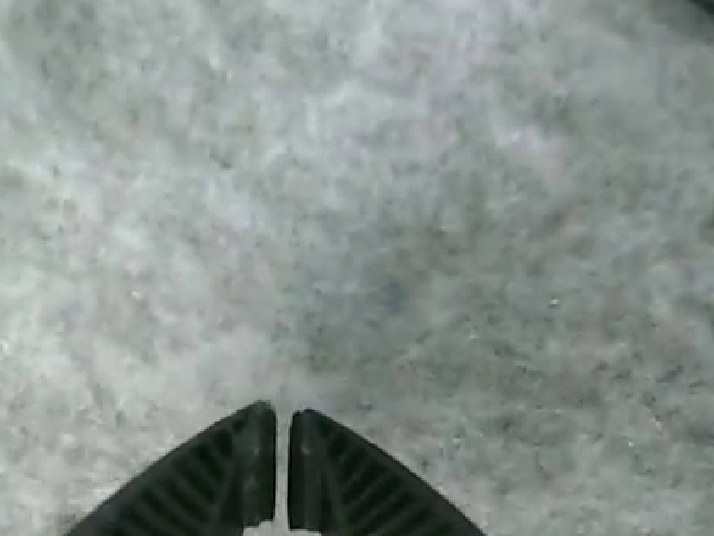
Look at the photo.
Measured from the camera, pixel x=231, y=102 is 11.8 centimetres away.
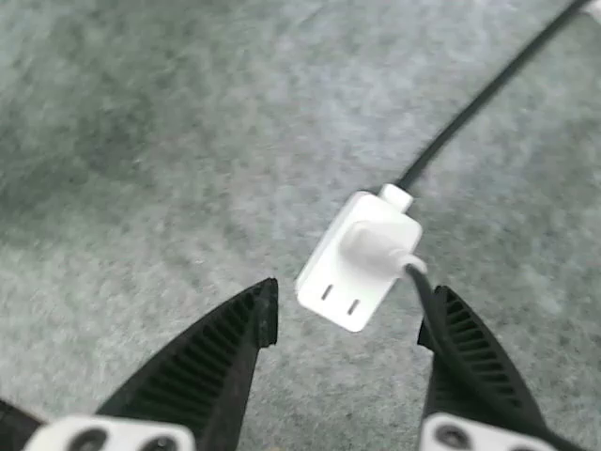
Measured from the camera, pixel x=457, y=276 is 18.2 centimetres away.
